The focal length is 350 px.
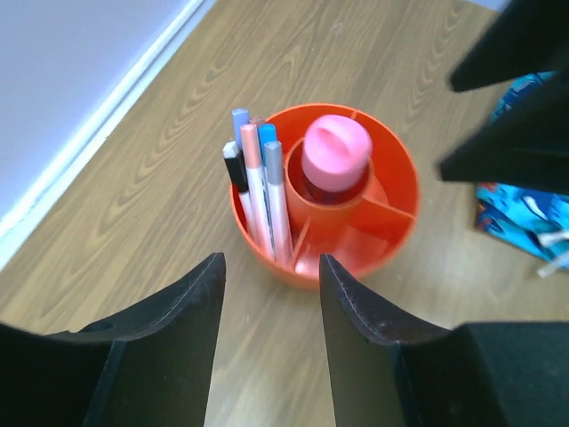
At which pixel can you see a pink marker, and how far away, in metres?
[256,182], 0.260 metres

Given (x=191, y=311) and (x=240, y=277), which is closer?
(x=191, y=311)

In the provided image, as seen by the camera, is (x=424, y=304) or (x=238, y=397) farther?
(x=424, y=304)

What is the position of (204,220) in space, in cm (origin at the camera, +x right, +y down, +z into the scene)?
(-8.6, 0.2, 36.1)

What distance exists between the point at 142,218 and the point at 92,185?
7.0 centimetres

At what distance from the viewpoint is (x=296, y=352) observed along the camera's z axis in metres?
0.32

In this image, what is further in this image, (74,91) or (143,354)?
(74,91)

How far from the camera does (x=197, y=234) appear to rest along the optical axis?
35.6 cm

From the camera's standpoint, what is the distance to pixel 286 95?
1.360 feet

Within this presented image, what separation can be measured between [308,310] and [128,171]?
24.3cm

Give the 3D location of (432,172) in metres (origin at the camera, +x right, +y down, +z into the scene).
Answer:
(0.161, -0.050, 0.383)

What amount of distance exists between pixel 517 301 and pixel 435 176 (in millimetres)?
148

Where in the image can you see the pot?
[392,240]

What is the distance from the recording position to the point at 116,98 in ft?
1.36

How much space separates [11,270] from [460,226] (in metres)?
0.46

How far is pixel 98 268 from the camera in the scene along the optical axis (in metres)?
0.34

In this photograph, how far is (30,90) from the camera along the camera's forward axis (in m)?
0.33

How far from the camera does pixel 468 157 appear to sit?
0.533ft

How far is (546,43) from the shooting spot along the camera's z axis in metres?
0.17
